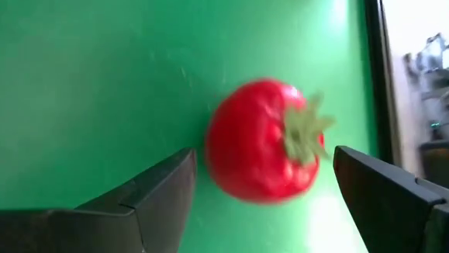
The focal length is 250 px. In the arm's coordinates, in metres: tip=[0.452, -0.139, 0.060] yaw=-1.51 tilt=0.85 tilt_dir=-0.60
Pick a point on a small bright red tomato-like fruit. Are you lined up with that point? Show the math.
Small bright red tomato-like fruit: at (260, 140)
Spot straight below the gripper: (257, 157)
Gap right in the image ≈ 0.001 m
Gap up in the image ≈ 0.008 m
Image right, in the arm's axes = (cos(yaw), sin(yaw)) = (cos(-1.51), sin(-1.51)) = (0.061, -0.998)
Image up, in the arm's axes = (-sin(yaw), cos(yaw)) = (0.998, 0.061)
Move = gap right × image right + gap up × image up = 0.001 × (0.061, -0.998) + 0.008 × (0.998, 0.061) = (0.008, -0.001) m
New position = tip + move = (0.452, -0.139) + (0.008, -0.001) = (0.460, -0.140) m
Distance to move = √(0.008² + (-0.001)²) = 0.008 m
Lined up (within 0.02 m)? 0.008 < 0.02, so yes
